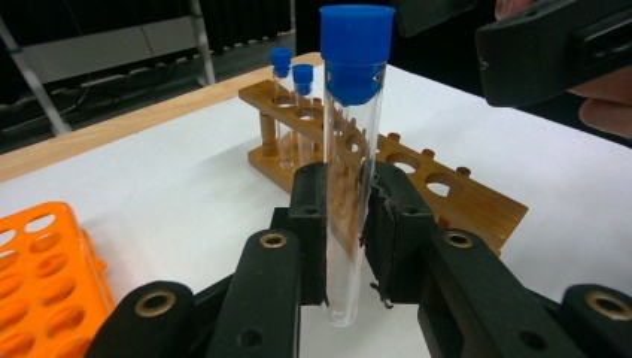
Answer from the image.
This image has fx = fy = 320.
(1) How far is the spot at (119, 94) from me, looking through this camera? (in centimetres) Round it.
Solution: About 180 centimetres
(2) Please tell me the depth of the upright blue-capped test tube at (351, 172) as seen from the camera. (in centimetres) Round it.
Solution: About 8 centimetres
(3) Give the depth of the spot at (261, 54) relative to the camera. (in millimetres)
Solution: About 2323 millimetres
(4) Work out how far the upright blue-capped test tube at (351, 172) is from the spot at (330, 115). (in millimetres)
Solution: About 15 millimetres
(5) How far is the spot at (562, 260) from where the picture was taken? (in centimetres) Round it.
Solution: About 26 centimetres
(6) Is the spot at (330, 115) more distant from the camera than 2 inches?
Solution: Yes
